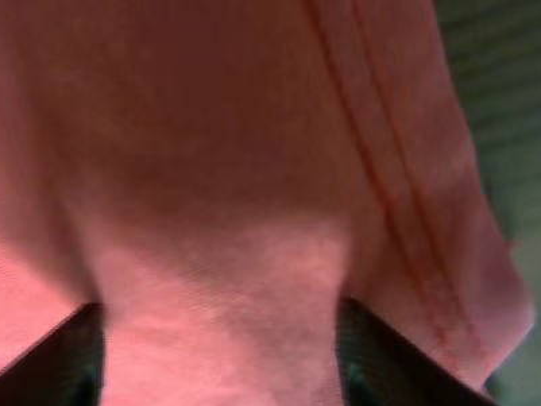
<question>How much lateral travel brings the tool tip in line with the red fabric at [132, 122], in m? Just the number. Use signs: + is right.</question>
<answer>-0.015</answer>
